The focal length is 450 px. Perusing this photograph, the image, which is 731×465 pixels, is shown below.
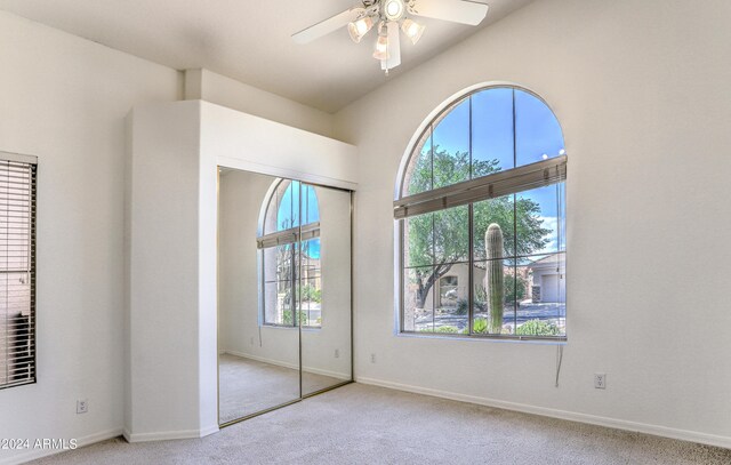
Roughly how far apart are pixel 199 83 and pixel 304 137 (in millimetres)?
1049

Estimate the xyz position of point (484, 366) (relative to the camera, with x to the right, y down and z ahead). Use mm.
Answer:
(1049, 1174, 3959)

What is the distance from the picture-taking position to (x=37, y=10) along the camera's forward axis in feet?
10.1

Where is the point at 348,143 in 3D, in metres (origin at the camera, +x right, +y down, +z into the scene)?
(-0.19, -1.01, 5.12)

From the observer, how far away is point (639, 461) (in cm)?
276

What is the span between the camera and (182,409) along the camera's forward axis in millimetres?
3357

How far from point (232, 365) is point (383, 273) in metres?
1.76

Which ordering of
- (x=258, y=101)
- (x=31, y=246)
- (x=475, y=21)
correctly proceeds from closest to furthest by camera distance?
(x=475, y=21) < (x=31, y=246) < (x=258, y=101)

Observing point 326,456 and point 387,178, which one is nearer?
point 326,456

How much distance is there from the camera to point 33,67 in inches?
125

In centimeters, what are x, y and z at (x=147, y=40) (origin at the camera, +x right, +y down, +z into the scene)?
(-170, -150, 353)

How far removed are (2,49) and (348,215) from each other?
10.4 ft

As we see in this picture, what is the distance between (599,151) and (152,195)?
3.42 metres

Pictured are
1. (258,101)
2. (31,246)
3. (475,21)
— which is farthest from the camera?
(258,101)

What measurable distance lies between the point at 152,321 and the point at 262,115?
224 cm

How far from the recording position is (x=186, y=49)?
3.71 meters

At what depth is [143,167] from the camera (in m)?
3.42

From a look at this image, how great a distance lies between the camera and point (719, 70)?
116 inches

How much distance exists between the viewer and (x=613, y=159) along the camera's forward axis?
3.38 meters

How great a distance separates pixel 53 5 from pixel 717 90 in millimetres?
4479

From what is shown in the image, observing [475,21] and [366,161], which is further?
[366,161]

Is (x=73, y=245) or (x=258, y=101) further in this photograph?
(x=258, y=101)

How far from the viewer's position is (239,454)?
303 cm
